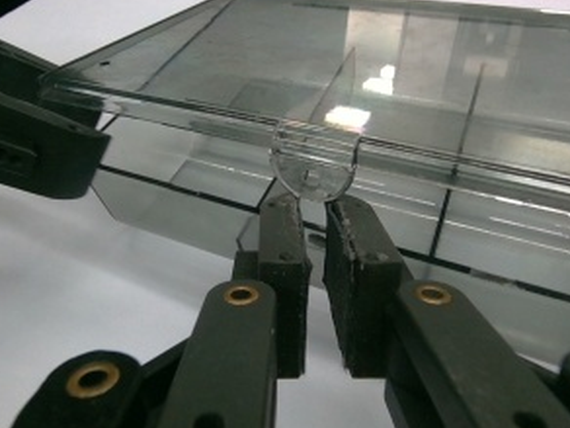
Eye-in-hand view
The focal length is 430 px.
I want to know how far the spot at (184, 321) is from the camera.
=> roughly 0.146 m
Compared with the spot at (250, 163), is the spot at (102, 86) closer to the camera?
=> yes
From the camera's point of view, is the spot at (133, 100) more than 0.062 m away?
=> yes
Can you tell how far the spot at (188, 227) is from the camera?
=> roughly 0.141 m
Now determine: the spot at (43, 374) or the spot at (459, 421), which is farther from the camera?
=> the spot at (43, 374)
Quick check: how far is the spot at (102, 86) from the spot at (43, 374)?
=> roughly 0.097 m
